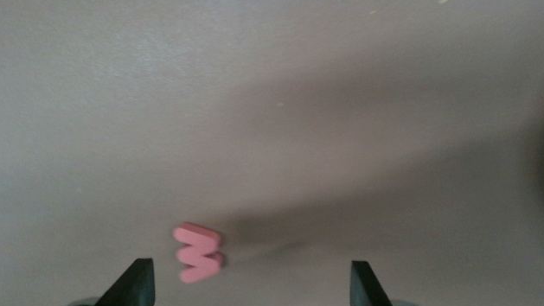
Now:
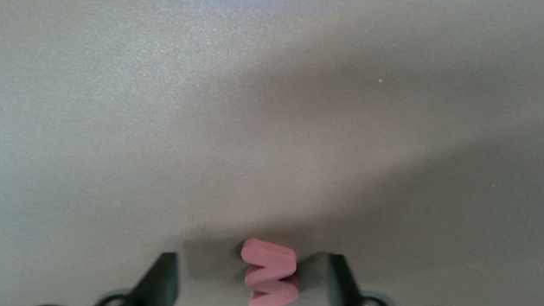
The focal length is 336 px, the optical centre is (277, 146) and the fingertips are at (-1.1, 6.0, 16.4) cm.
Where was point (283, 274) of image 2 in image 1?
[206, 251]
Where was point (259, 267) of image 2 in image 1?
[188, 245]
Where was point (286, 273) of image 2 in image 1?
[209, 251]
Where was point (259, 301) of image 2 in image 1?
[188, 272]
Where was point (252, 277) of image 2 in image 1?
[182, 253]
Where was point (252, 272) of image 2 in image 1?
[182, 249]
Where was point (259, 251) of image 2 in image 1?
[188, 233]
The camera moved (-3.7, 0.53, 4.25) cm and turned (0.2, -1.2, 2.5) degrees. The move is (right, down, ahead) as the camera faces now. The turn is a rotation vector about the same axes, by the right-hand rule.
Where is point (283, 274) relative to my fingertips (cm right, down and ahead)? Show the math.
Match in image 1: (206, 251)
Lens distortion: small
With the camera's turn undone = (206, 251) rotated by (-0.2, 1.2, -2.5) degrees = (218, 255)
Disparity in x = 218 - 283 = -65 px
Pixels from centre = 218 - 277 = -59 px
Depth = (focal length * move right - pixels from centre * move ahead) / disparity = (336 * (-3.7) - (-59) * 4.25) / (-65) = (-1243.2 - (-250.75)) / (-65) = -992.45 / (-65) = 15.3 cm
Right of the camera = (x - centre x) * depth / focal length = (283 - 277) * 15.3 / 336 = 0.3 cm
Down from the camera = (y - centre y) * depth / focal length = (274 - 146) * 15.3 / 336 = 5.8 cm
Offset = (right, down, depth) - fingertips = (0.3, 5.8, 15.3) - (-1.1, 6.0, 16.4) = (1.4, -0.2, -1.1) cm
Is that point where the fingertips would close? yes
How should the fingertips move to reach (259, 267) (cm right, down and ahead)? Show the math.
Match in image 1: (188, 245)
Lens distortion: small
With the camera's turn undone = (188, 245) rotated by (-0.2, 1.2, -2.5) degrees = (200, 249)
Disparity in x = 200 - 259 = -59 px
Pixels from centre = 200 - 277 = -77 px
Depth = (focal length * move right - pixels from centre * move ahead) / disparity = (336 * (-3.7) - (-77) * 4.25) / (-59) = (-1243.2 - (-327.25)) / (-59) = -915.95 / (-59) = 15.5 cm
Right of the camera = (x - centre x) * depth / focal length = (259 - 277) * 15.5 / 336 = -0.8 cm
Down from the camera = (y - centre y) * depth / focal length = (267 - 146) * 15.5 / 336 = 5.6 cm
Offset = (right, down, depth) - fingertips = (-0.8, 5.6, 15.5) - (-1.1, 6.0, 16.4) = (0.3, -0.4, -0.9) cm
Is that point where the fingertips would close? yes
